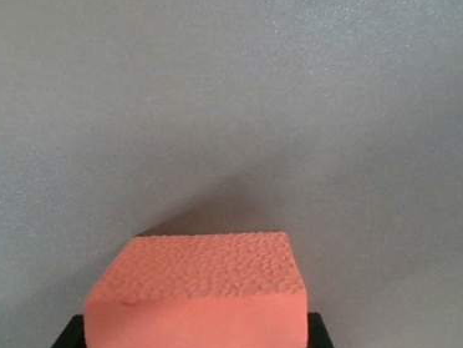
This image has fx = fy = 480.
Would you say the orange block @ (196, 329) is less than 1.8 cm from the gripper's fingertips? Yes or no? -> No.
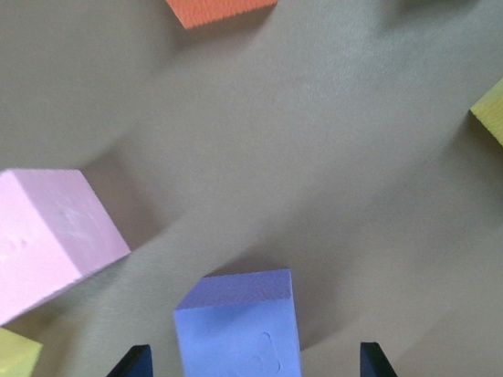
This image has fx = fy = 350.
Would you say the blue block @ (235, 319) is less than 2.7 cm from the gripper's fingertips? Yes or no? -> Yes.
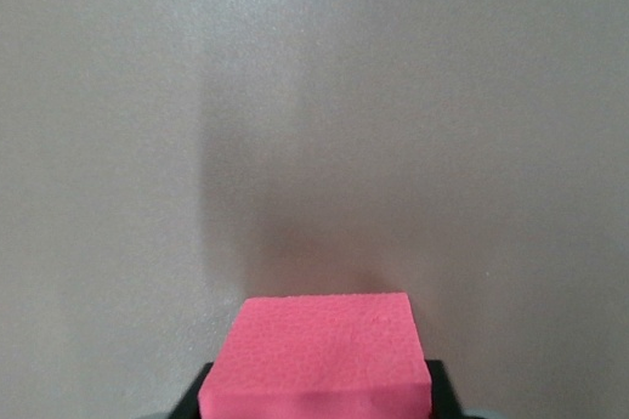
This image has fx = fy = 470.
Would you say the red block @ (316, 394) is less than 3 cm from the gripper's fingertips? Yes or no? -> No.
